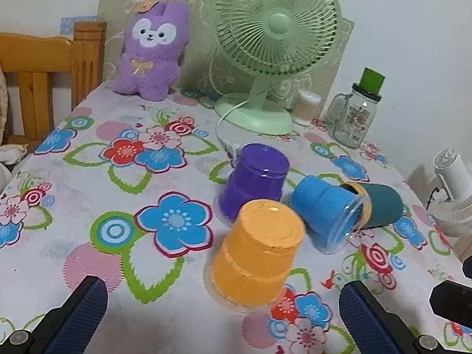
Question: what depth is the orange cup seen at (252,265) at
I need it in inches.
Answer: About 8.1 in.

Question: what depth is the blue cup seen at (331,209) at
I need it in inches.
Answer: About 11.5 in.

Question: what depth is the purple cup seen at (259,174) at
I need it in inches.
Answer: About 10.8 in.

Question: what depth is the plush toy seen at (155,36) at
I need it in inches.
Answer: About 18.9 in.

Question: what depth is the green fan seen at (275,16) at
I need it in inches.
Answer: About 14.0 in.

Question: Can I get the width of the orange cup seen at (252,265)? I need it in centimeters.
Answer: About 5.7 cm.

